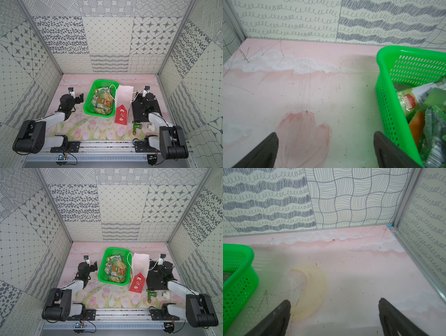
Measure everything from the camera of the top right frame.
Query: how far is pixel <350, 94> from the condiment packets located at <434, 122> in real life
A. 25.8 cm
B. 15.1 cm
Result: B.
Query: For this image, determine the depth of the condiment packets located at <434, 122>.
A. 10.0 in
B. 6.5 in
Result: B.
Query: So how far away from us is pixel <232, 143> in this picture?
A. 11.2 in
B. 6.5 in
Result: B.
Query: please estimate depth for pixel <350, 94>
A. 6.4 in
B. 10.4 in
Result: B.
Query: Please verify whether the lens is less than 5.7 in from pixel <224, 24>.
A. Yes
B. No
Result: B.
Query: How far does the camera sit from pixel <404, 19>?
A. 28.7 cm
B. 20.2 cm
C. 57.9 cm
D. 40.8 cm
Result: D.
